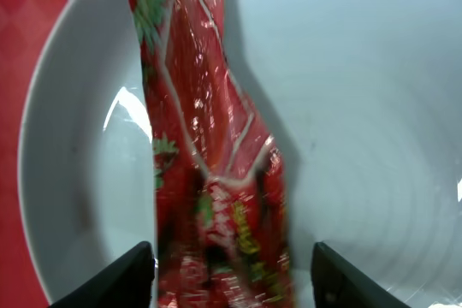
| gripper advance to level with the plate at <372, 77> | 1.3 cm. |
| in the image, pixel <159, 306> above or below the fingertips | Below. |
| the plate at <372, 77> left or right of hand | Right. |
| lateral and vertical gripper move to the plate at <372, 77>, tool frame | Right: 4.2 cm, up: 5.7 cm. |
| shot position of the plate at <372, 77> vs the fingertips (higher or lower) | Higher. |
